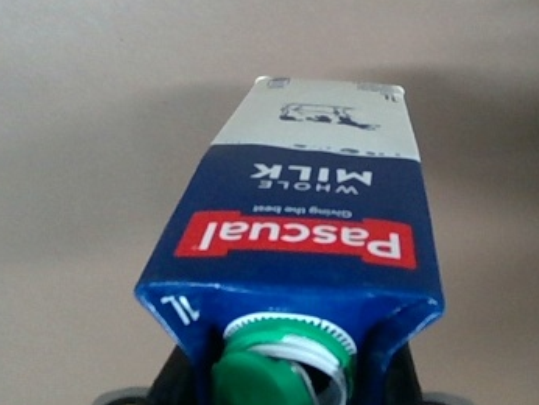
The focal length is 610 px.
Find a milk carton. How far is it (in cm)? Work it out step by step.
Location: (290, 274)
Edge pixels: (161, 322), (438, 277)
Apparent size = sqrt((438 - 161)^2 + (322 - 277)^2) = 281 px
Physical size: about 6.0 cm
Distance = focal length * physical size / apparent size = 610 * 6.0 / 281 = 13.0 cm
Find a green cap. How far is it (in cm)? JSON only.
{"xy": [262, 394], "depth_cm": 11.9}
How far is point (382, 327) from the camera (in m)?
0.128
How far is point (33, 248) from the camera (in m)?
0.470
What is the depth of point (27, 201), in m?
0.460
